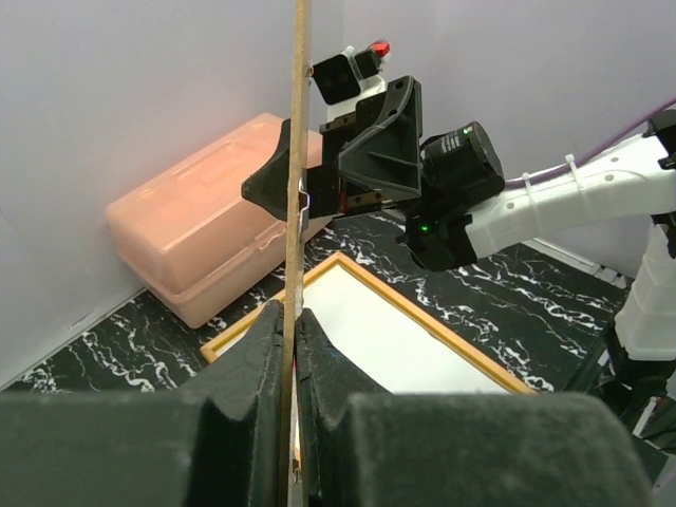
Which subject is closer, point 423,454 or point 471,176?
point 423,454

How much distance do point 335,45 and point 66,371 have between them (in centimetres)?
88.1

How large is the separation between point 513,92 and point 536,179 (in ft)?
1.546

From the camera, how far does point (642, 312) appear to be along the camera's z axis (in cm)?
55.5

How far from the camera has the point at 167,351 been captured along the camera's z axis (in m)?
0.800

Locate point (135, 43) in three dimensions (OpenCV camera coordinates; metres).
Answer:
(-0.330, -0.342, 0.716)

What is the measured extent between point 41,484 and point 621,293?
0.991 meters

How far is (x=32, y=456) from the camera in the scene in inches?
1.14

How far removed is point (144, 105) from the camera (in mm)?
768

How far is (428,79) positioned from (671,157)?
0.624 metres

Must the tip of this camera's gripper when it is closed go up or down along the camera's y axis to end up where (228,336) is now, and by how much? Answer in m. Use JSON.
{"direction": "down", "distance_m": 0.130}

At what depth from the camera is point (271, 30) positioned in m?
0.907

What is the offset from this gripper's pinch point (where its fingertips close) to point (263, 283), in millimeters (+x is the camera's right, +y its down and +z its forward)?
(-134, 41, 755)

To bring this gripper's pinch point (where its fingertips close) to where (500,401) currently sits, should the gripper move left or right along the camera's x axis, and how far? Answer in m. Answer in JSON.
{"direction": "right", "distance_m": 0.028}

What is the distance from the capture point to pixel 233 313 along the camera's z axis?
855mm

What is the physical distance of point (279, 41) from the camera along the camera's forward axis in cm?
93.4

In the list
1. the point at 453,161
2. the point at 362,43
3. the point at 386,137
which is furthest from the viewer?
the point at 362,43

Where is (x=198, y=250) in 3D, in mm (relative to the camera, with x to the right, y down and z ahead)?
(-231, -4, 737)

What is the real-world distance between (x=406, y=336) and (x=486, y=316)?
0.503ft

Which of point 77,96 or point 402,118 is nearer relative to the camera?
point 402,118

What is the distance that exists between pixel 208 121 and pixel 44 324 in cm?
49.3

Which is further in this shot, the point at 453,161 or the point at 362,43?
the point at 362,43

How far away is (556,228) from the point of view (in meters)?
0.470

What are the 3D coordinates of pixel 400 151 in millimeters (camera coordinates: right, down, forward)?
(48, -79, 363)

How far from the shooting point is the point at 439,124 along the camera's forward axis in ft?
3.313

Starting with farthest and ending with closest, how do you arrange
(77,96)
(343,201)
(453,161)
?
(77,96), (453,161), (343,201)

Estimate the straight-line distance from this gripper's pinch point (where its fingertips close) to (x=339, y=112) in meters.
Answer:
0.332
